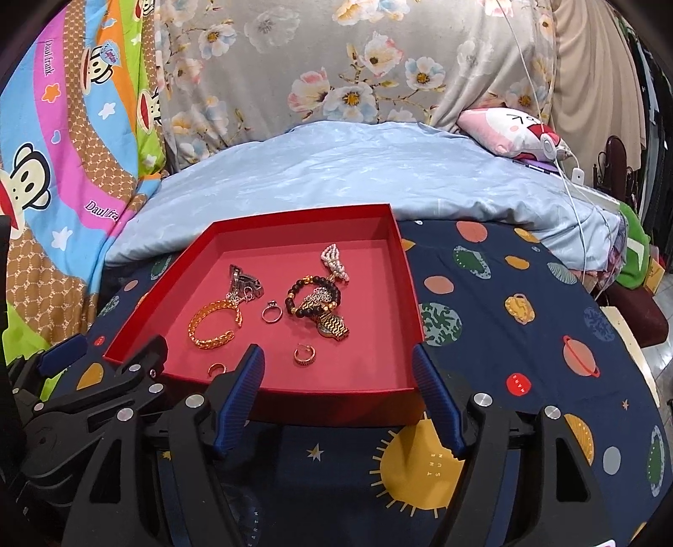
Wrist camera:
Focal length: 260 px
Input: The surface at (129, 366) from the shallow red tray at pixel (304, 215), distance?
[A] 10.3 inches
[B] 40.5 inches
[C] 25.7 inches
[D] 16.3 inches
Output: A
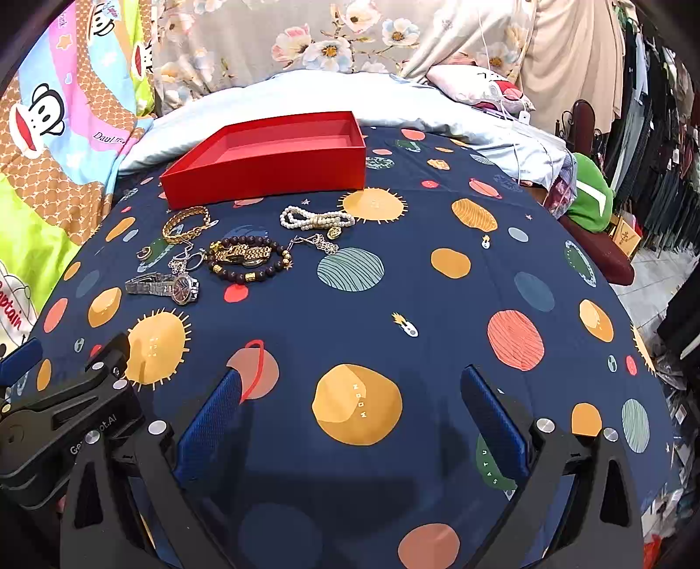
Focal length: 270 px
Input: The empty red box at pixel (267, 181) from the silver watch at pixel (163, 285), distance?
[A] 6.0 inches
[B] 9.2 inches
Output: A
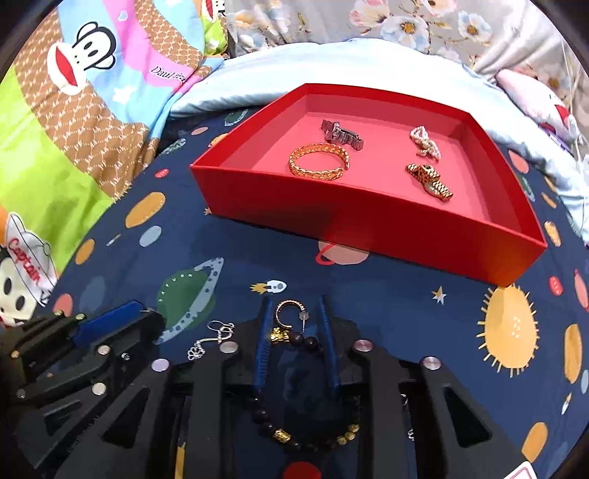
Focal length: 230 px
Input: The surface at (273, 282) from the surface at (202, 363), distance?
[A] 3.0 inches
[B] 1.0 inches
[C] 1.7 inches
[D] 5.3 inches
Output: A
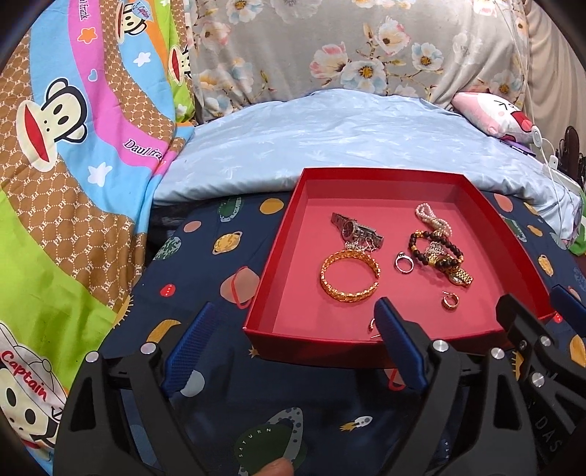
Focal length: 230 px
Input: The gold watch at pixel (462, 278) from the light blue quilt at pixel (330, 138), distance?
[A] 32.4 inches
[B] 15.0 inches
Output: B
